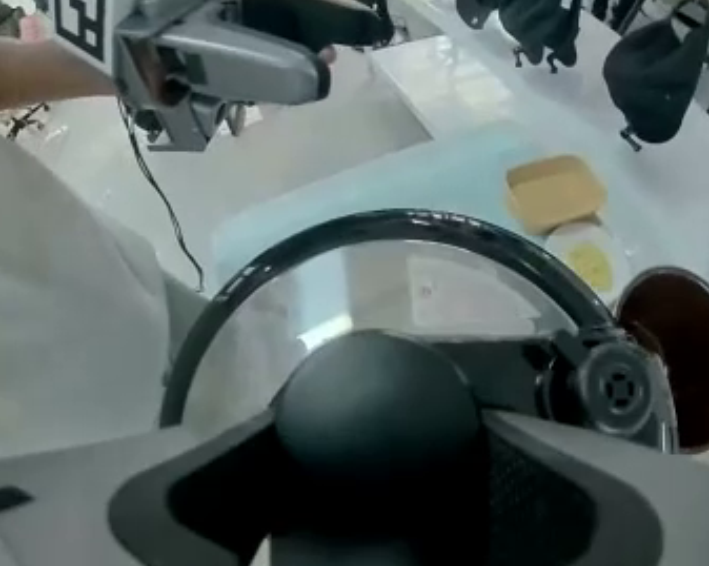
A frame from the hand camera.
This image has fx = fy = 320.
(1) I want to know how far the lid near (409, 285) is from the camera. Measure in mm. Number only.
Solution: 143
(2) Locate a round black fitting and estimate the distance from the camera (mm).
Solution: (625, 388), 94 mm
(3) Tell me the distance between the surface at (661, 306) and the surface at (592, 78). Measure in mm. Number only.
Solution: 657
